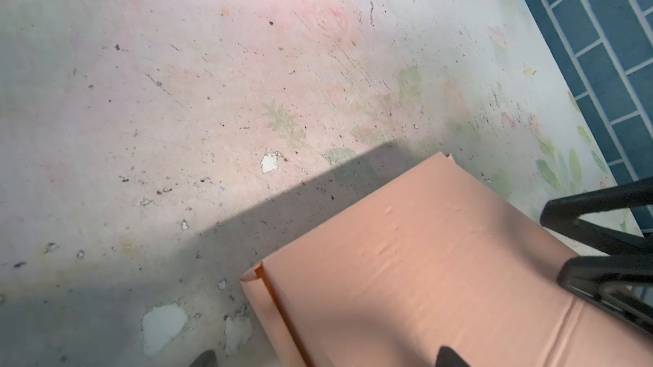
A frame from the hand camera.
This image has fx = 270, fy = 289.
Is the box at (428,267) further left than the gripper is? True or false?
false
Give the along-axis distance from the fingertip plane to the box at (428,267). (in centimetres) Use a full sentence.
The box at (428,267) lies ahead of the gripper tips, along the gripper axis, by 3.9 centimetres.
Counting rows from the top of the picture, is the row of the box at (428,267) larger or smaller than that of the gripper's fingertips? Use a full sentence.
The row number is smaller for the box at (428,267).
